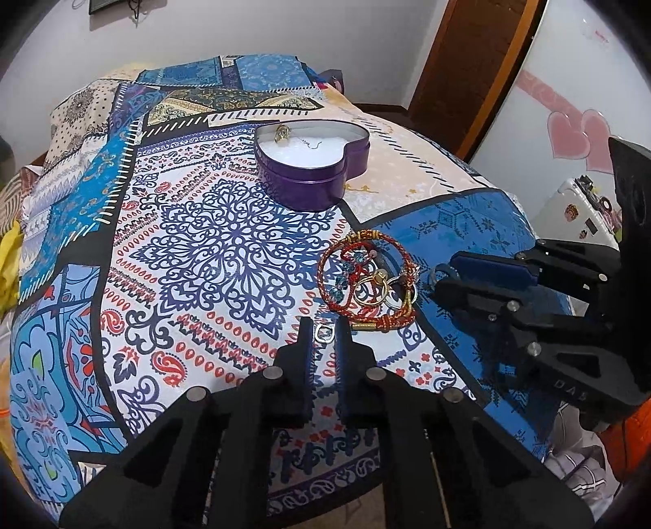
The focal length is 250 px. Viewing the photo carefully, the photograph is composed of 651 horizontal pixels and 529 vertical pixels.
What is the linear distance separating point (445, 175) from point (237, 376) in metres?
0.237

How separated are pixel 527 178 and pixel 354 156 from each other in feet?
3.556

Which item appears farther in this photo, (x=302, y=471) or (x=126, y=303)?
(x=126, y=303)

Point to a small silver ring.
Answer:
[324, 333]

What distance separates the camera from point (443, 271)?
0.495ft

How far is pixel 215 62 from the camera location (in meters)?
0.526

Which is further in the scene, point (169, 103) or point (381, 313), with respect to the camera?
point (169, 103)

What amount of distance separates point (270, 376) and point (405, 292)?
0.304ft

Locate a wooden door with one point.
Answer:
(476, 61)

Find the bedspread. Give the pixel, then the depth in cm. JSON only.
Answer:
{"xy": [212, 244], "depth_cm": 14.7}

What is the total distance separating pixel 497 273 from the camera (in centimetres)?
12.7

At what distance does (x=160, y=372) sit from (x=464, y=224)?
0.702 feet

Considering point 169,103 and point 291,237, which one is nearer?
point 291,237

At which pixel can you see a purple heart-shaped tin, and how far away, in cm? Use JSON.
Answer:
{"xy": [313, 179], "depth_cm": 15.6}

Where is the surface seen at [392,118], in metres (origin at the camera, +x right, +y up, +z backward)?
(0.555, 1.193, -1.778)

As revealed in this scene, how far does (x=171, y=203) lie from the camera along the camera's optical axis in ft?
0.545

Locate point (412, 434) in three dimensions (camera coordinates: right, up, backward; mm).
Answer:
(22, -44, -50)

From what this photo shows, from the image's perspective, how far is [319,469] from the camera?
75 millimetres

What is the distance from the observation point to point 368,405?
66mm

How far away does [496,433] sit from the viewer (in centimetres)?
4.4

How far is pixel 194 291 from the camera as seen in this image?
0.118 meters
